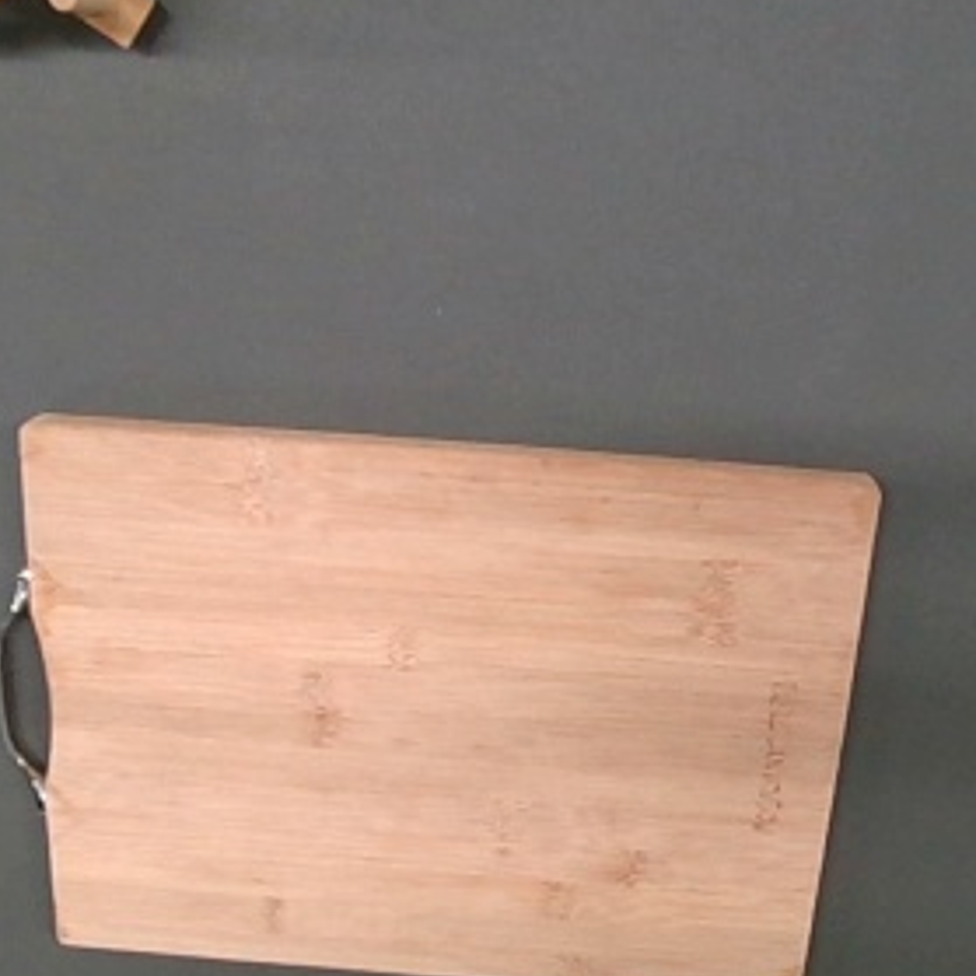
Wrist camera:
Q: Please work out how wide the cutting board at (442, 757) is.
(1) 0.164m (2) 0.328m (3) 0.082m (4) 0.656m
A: (2)
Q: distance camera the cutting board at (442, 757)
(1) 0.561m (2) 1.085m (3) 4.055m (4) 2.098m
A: (1)
